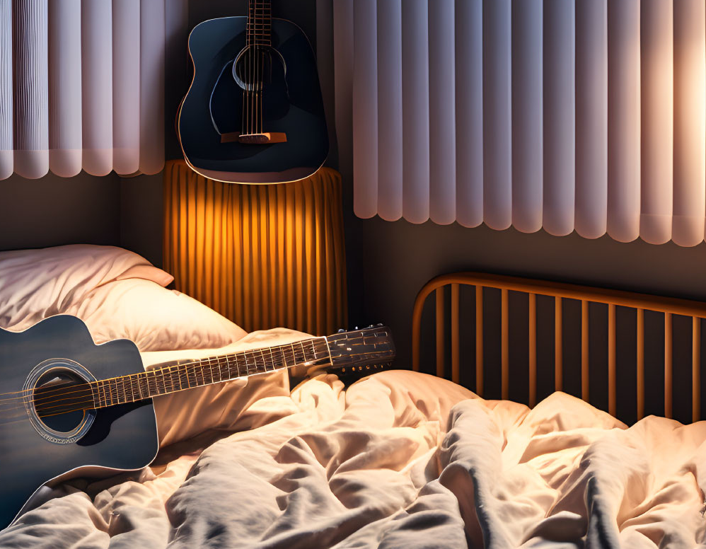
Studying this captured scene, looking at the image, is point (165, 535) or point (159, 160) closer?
point (165, 535)

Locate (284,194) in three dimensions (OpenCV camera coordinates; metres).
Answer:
(-0.20, -0.23, 2.12)

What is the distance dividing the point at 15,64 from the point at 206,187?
600 millimetres

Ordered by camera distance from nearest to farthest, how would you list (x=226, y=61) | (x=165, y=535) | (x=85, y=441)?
(x=165, y=535) → (x=85, y=441) → (x=226, y=61)

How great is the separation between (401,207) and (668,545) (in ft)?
3.72

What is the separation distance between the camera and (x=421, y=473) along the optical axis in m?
1.36

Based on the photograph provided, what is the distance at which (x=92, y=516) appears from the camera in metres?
1.32

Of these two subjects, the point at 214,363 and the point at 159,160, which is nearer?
the point at 214,363

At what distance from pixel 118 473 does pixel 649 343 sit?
1207 mm

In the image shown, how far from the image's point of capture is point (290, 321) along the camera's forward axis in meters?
2.17

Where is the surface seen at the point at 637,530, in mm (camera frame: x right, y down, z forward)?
(432, 386, 1138)

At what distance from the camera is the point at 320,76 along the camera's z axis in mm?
2195

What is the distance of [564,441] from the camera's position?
1.47m

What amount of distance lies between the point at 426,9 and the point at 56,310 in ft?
4.01

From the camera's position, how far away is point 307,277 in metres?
2.14

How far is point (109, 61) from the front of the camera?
79.3 inches

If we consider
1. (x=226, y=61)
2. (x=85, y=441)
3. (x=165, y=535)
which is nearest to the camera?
(x=165, y=535)

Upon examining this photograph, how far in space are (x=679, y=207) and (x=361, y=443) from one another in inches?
33.0

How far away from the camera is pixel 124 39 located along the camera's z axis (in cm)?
204

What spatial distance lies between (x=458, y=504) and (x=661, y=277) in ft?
2.68

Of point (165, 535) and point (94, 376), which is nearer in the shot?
point (165, 535)

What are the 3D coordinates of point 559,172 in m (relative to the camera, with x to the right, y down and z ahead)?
(0.49, -0.24, 1.71)

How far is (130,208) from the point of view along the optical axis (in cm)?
249
